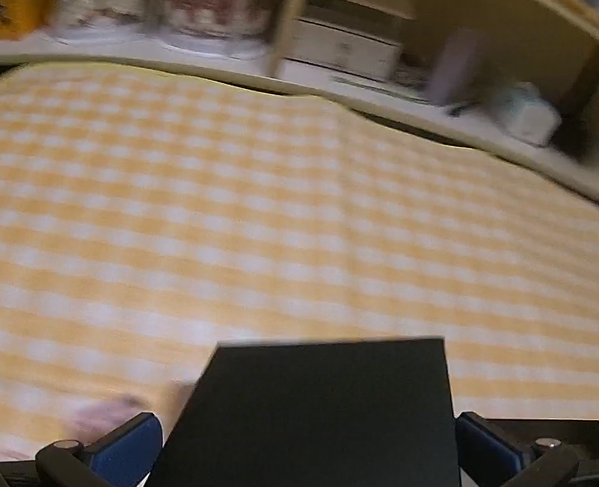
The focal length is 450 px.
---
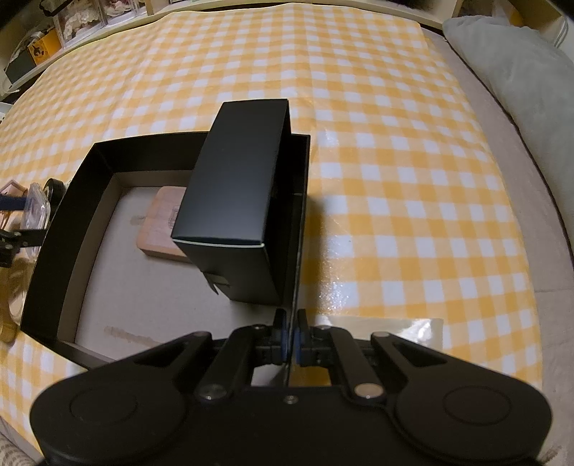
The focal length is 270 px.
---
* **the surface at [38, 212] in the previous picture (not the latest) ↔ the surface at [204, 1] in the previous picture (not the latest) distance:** 16 inches
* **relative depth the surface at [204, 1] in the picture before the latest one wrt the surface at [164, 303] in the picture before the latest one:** 10 inches
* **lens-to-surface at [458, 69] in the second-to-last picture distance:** 26 inches
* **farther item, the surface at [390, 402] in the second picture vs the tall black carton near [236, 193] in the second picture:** The tall black carton near [236, 193] in the second picture
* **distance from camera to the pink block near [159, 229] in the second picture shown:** 8 inches
